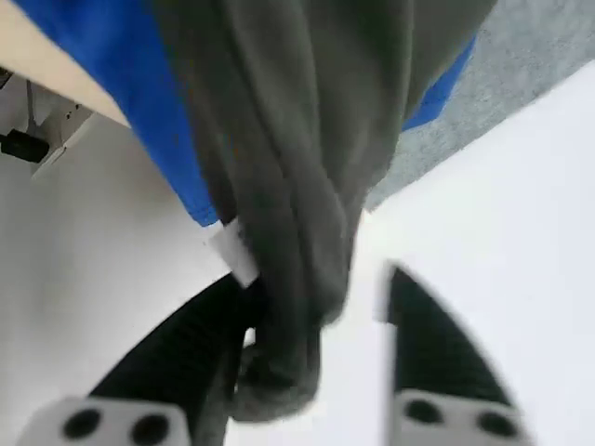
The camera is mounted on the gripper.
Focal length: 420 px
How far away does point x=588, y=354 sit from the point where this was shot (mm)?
252 mm
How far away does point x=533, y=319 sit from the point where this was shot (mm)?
268 mm
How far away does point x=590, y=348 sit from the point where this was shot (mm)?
251 mm
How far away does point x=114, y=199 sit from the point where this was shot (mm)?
438 mm
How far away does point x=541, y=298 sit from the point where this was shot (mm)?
268 mm
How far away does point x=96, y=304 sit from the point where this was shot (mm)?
427 mm
